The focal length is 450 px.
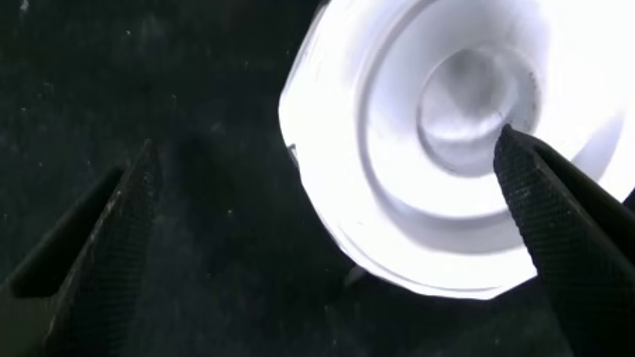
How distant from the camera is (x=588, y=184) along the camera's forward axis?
3.79 inches

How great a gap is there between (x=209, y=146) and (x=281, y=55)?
0.035 metres

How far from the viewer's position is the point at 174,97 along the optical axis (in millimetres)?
132

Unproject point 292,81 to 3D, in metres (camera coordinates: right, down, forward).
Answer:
(-0.008, -0.029, 0.137)

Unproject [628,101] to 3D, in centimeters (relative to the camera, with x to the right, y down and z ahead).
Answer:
(8.2, -2.0, 12.2)

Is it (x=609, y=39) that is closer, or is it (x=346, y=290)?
(x=609, y=39)

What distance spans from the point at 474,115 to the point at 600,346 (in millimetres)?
65

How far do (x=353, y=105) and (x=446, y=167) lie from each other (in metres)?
0.038

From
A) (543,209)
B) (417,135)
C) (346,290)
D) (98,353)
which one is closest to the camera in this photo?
(98,353)

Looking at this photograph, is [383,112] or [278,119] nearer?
[383,112]

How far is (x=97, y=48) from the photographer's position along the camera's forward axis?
123mm

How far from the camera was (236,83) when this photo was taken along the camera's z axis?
0.440 feet

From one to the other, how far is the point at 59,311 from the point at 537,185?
97 millimetres

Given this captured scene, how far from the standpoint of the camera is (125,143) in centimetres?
13.3

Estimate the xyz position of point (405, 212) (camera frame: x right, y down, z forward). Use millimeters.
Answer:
(24, 9, 127)

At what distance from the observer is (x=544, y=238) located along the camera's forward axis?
4.02 inches

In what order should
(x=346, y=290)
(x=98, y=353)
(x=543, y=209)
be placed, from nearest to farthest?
1. (x=98, y=353)
2. (x=543, y=209)
3. (x=346, y=290)

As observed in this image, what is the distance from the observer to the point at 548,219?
0.099 metres

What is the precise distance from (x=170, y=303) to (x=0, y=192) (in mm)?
63

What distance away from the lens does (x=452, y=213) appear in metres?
0.133

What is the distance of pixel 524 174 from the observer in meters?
0.109

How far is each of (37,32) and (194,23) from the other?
1.69 inches

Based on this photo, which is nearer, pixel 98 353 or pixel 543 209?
pixel 98 353
